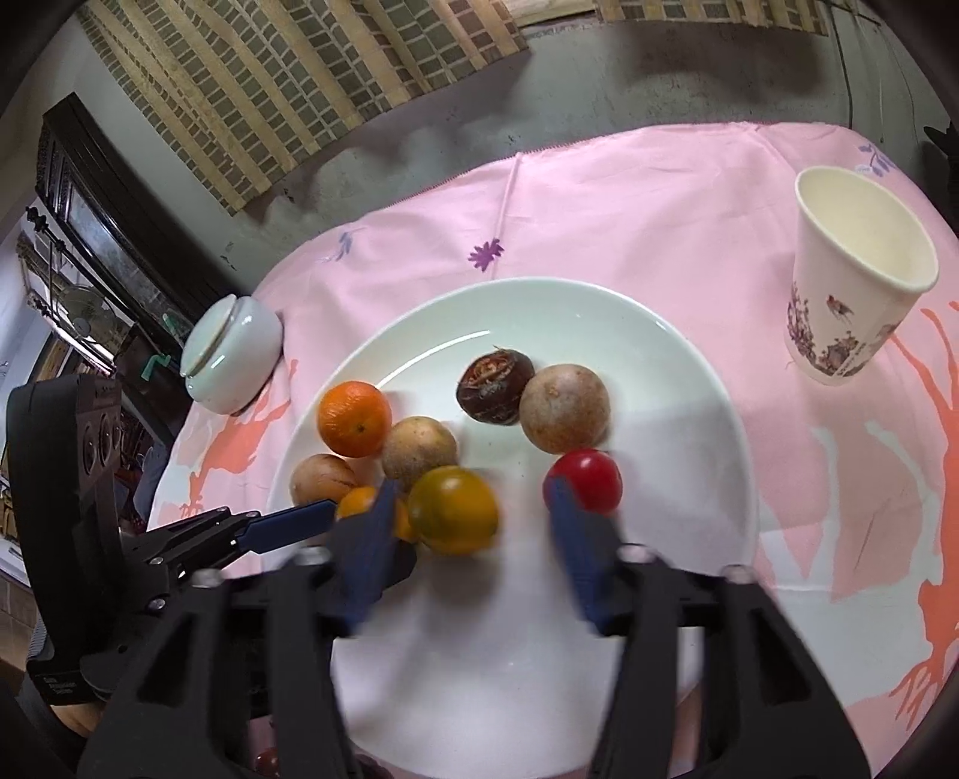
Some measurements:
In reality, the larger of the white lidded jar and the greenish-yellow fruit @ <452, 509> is the white lidded jar.
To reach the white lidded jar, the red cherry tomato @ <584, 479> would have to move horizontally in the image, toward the left.
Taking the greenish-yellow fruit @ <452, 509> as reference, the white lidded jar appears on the left side in the photo.
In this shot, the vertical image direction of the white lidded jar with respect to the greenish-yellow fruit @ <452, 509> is up.
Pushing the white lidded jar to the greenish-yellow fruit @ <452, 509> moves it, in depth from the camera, closer
